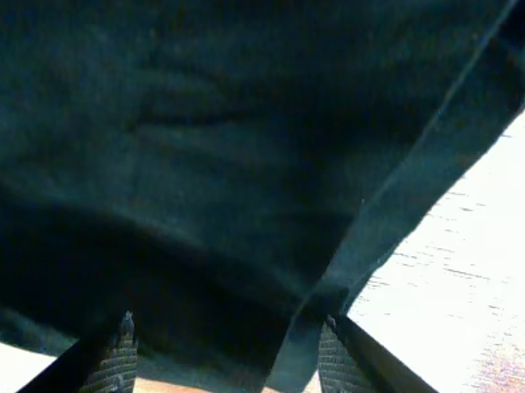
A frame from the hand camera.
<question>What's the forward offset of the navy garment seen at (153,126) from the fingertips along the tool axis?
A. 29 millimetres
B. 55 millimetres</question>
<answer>A</answer>
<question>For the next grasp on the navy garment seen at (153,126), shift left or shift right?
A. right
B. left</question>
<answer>B</answer>
